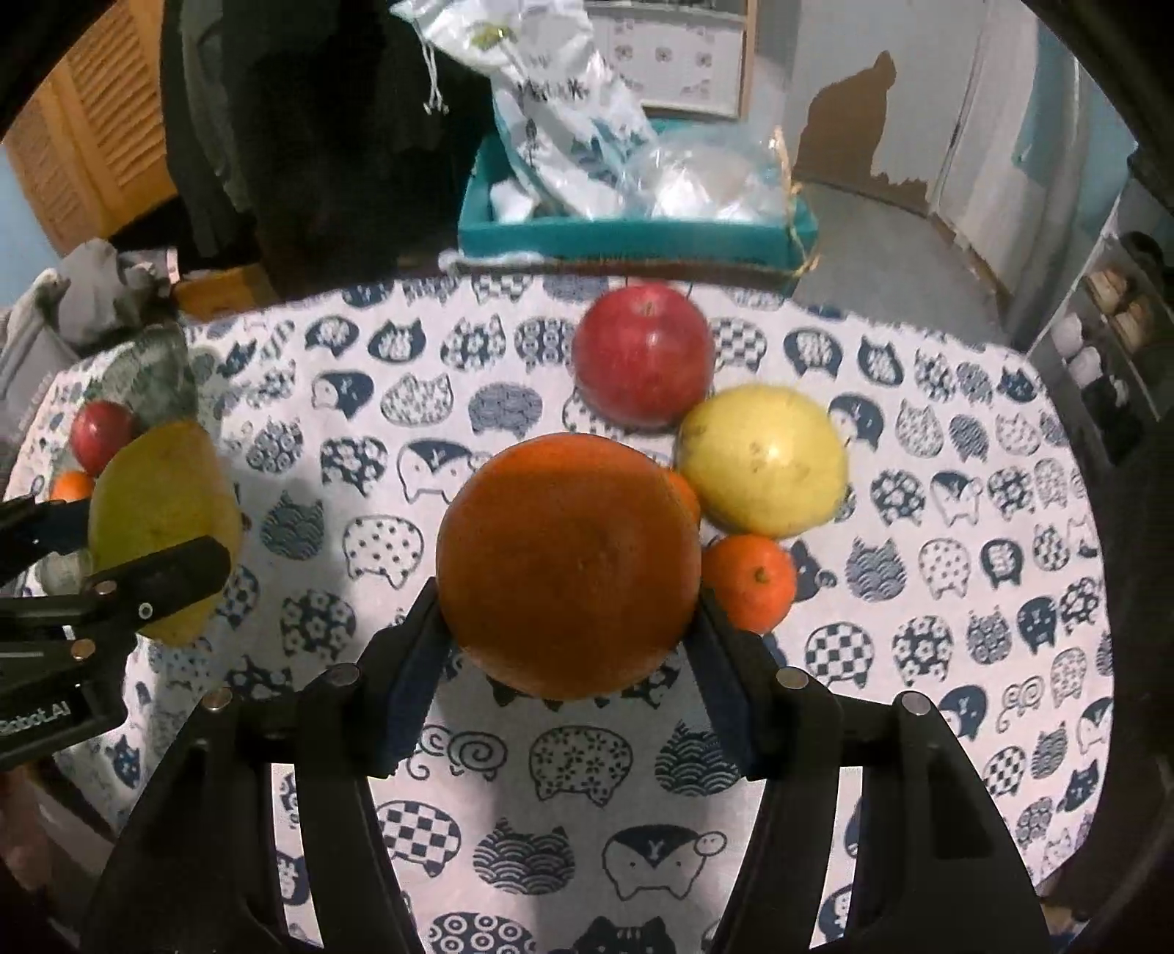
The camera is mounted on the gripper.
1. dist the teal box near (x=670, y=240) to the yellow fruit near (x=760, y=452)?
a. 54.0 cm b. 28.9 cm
b
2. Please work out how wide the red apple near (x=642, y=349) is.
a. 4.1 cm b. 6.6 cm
b
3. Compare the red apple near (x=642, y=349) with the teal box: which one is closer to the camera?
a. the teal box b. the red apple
b
